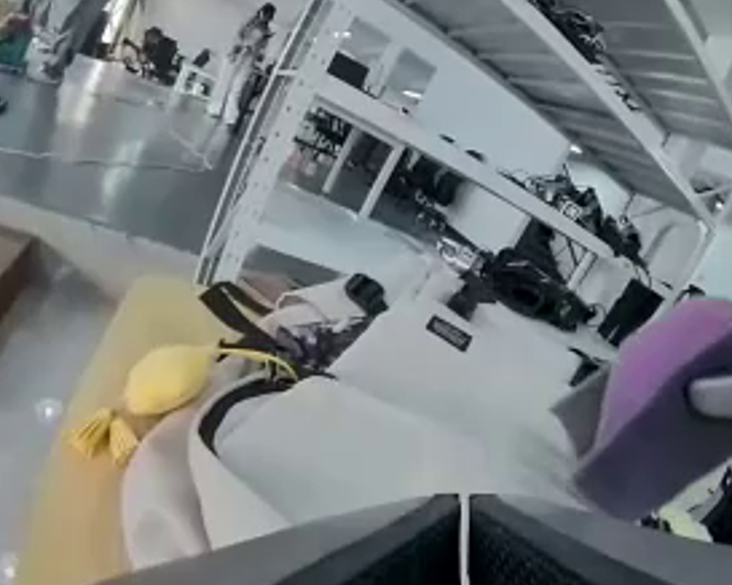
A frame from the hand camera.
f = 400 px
Q: how far is the spot at pixel <95, 487> from the spot at pixel <256, 551> in real life
(in centimeters) Just the number.
A: 20.5
Q: In this picture, how far from the camera is the spot at pixel <537, 352>, in centimeters? Just the number.
A: 42.2
Q: I'd like the distance from the camera to the spot at pixel <446, 323>. (in centimeters) Just the number.
A: 38.4
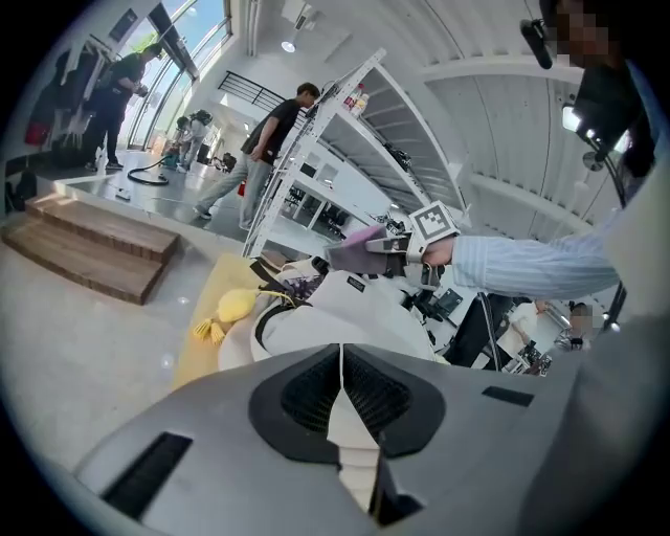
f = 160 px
Q: how far is the spot at pixel <440, 191> from the spot at pixel <218, 158> in real life
(in centimeters) Just the number.
A: 615.8
Q: In this picture, how far from the camera is the spot at pixel <352, 330>, in centimeters? Just the number.
A: 22.0
Q: I'd like the distance from the camera to the spot at pixel <218, 158>. (in centimeters) Just the number.
A: 380.0
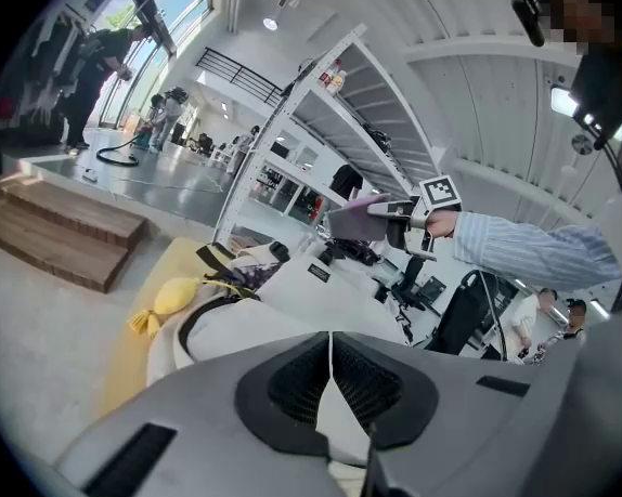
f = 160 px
Q: how far is the spot at pixel <458, 222> from the spot at pixel <409, 145> in real life
(in centimeters) Just the number.
A: 153.0
Q: In this picture, how far from the camera is the spot at pixel <281, 153>, in centimeters? Just the number.
A: 85.5
Q: I'd like the distance from the camera to the spot at pixel <324, 128>. (in centimeters) Just the number.
A: 110.4
